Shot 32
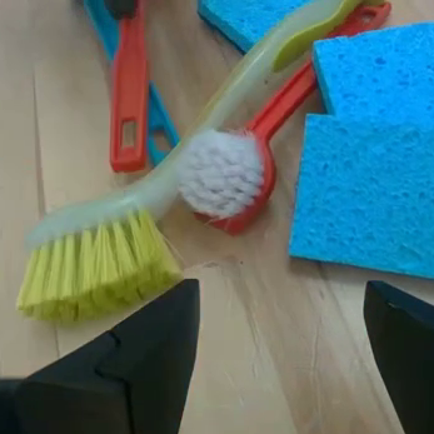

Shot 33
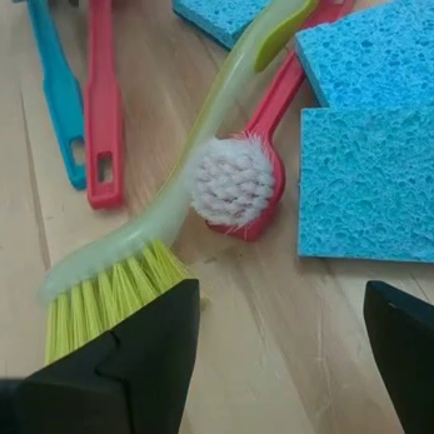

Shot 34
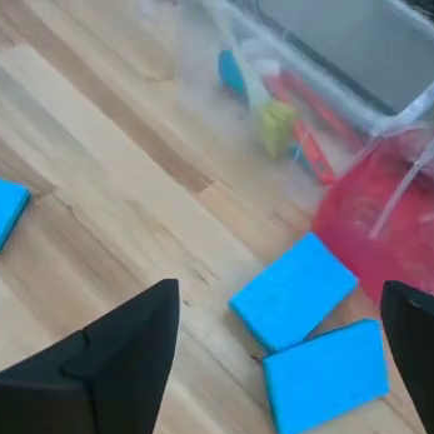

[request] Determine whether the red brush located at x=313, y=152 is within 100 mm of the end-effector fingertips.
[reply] nope
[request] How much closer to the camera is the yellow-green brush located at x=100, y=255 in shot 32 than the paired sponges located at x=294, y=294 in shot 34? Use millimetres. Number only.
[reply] 160
